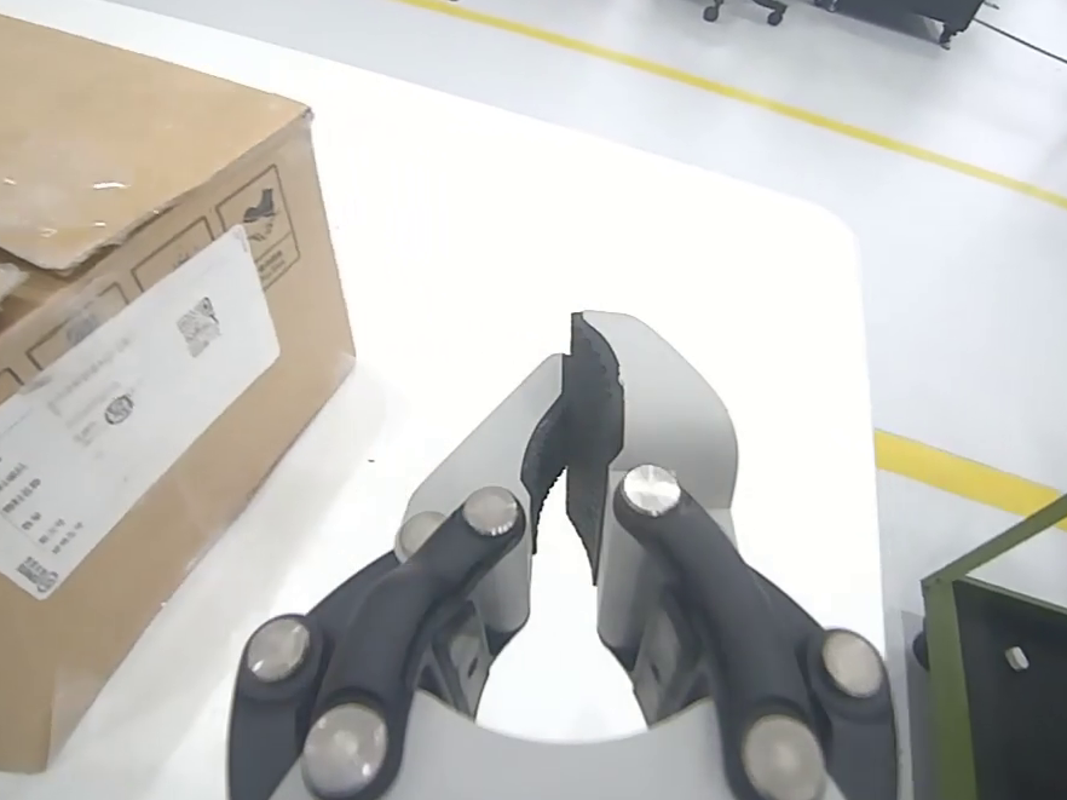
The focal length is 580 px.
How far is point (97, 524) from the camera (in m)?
0.204
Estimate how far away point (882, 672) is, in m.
0.067
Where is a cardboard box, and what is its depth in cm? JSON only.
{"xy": [85, 311], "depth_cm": 17.3}
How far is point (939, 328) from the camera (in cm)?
148.6
